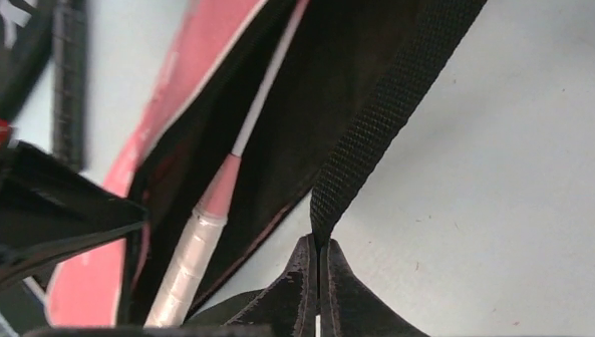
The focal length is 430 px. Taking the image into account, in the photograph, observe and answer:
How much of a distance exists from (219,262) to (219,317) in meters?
0.051

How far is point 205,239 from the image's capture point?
285 millimetres

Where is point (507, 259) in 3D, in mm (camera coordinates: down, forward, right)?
(62, 282, 143)

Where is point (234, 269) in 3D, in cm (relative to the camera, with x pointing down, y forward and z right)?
(8.8, 37.5, -5.4)

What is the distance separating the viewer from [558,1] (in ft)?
0.887

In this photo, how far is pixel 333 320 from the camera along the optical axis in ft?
0.258

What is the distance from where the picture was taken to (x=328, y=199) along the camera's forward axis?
0.149 metres

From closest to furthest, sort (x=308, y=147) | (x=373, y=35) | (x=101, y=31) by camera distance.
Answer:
(x=373, y=35) → (x=308, y=147) → (x=101, y=31)

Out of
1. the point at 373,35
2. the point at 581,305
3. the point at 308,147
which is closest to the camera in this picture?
the point at 581,305

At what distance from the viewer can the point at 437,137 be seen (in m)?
0.303

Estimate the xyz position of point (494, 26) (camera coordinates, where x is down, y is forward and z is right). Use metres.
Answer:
(-0.095, 0.287, 0.132)

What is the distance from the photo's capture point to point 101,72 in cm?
44.4

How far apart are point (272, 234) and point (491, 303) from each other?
0.176 meters

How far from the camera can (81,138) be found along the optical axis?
17.96 inches

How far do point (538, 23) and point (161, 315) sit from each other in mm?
315

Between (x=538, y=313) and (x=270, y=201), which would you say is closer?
(x=538, y=313)

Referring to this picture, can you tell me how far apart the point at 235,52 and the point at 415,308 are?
216mm

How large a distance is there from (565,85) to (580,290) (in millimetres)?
132

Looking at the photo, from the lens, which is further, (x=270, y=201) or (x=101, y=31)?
(x=101, y=31)

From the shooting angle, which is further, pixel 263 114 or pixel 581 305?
pixel 263 114

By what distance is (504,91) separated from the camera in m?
0.284

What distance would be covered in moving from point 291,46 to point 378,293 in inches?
7.94

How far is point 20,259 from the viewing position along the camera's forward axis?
0.211m
